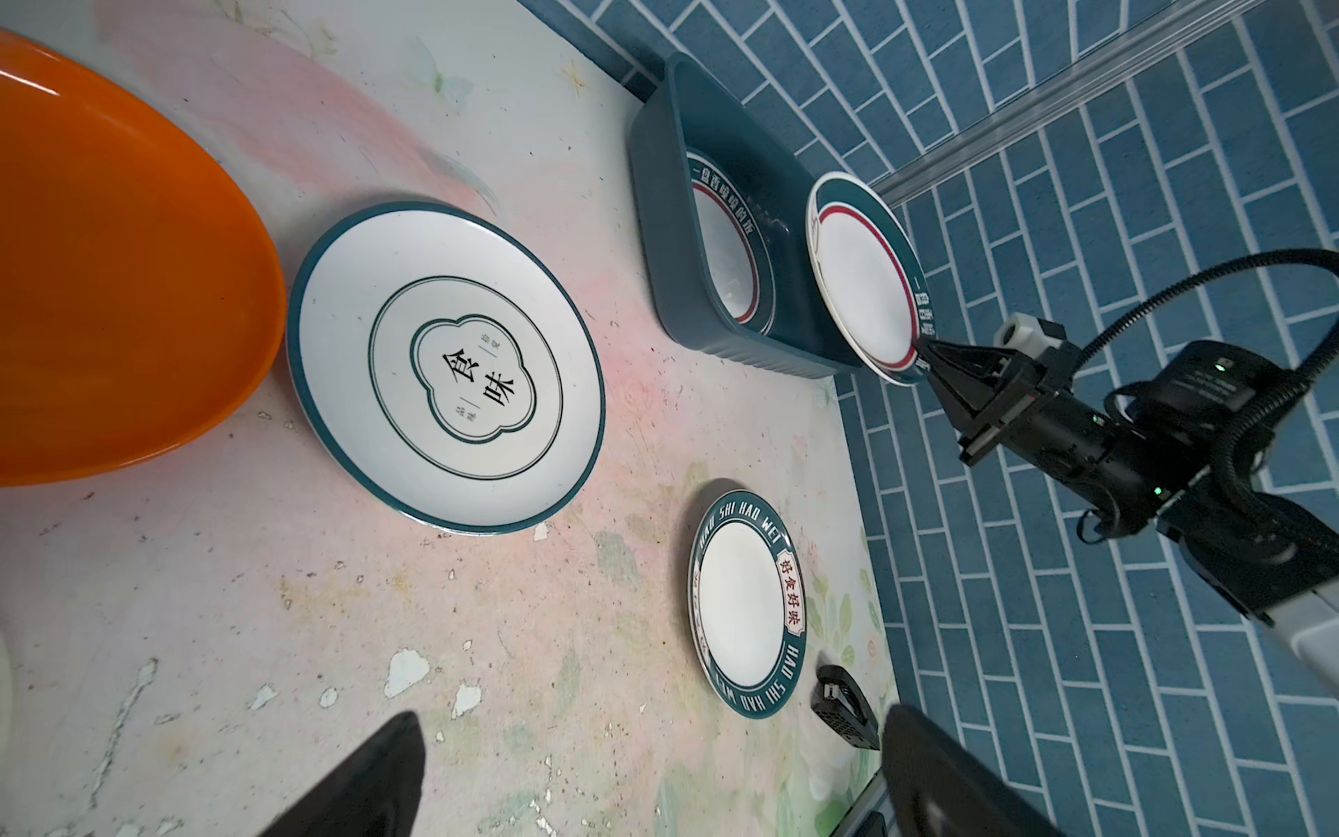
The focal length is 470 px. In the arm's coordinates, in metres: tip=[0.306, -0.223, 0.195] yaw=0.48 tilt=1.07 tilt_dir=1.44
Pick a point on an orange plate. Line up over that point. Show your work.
Orange plate: at (141, 277)
Going straight down, the gripper lands at: (355, 679)
Gap right in the picture ≈ -0.102 m
Gap up in the picture ≈ 0.143 m
Picture right, in the arm's axes = (cos(yaw), sin(yaw)) = (cos(0.48), sin(0.48)) = (0.887, 0.462)
Picture up, in the arm's axes = (-sin(yaw), cos(yaw)) = (-0.462, 0.887)
Move = gap right × picture right + gap up × picture up = -0.102 × (0.887, 0.462) + 0.143 × (-0.462, 0.887) = (-0.157, 0.080) m
Goal = tip + move = (0.306, -0.223) + (-0.157, 0.080) = (0.149, -0.143) m
Distance to move = √((-0.157)² + 0.080²) = 0.176 m
Lined up already (within 0.02 m)? 0.176 ≥ 0.02, so no
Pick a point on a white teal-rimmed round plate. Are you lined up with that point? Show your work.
White teal-rimmed round plate: at (443, 361)
Going straight down, the gripper lands at: (355, 679)
Gap right in the picture ≈ 0.014 m
Gap up in the picture ≈ 0.154 m
Picture right, in the arm's axes = (cos(yaw), sin(yaw)) = (cos(0.48), sin(0.48)) = (0.887, 0.462)
Picture up, in the arm's axes = (-sin(yaw), cos(yaw)) = (-0.462, 0.887)
Move = gap right × picture right + gap up × picture up = 0.014 × (0.887, 0.462) + 0.154 × (-0.462, 0.887) = (-0.059, 0.143) m
Goal = tip + move = (0.306, -0.223) + (-0.059, 0.143) = (0.247, -0.080) m
Distance to move = √((-0.059)² + 0.143²) = 0.155 m
Lined up (within 0.02 m)? 0.155 ≥ 0.02, so no
